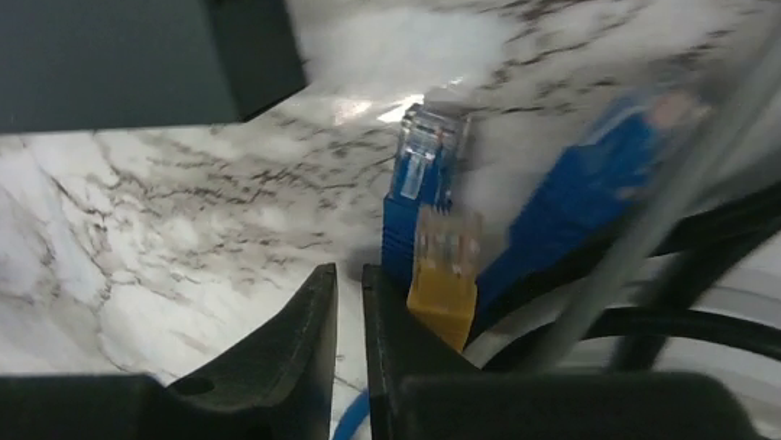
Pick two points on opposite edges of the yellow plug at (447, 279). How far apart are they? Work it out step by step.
Physical span: about 1.3 cm
Edge pixels: (413, 275), (476, 284)
Span in pixels = sqrt((476 - 413)^2 + (284 - 275)^2) = 64 px
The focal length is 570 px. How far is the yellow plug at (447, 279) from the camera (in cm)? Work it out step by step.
Depth = focal length * physical span / span in pixels = 570 * 1.3 / 64 = 11.6 cm
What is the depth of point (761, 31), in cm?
8.6
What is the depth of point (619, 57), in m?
0.098
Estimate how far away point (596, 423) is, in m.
0.032
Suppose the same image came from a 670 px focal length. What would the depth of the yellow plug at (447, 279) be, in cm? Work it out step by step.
Depth = focal length * physical span / span in pixels = 670 * 1.3 / 64 = 13.6 cm
